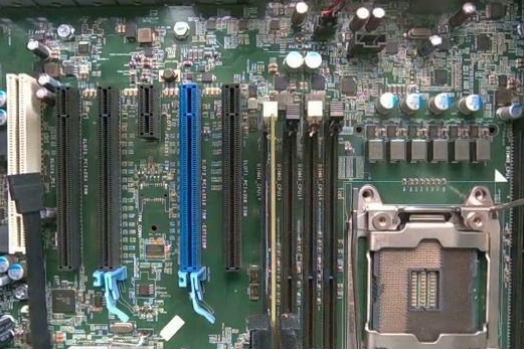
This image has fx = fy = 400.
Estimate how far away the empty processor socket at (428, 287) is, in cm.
20.0
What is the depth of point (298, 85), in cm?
19.7
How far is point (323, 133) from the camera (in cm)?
19.4
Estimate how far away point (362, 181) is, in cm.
19.8
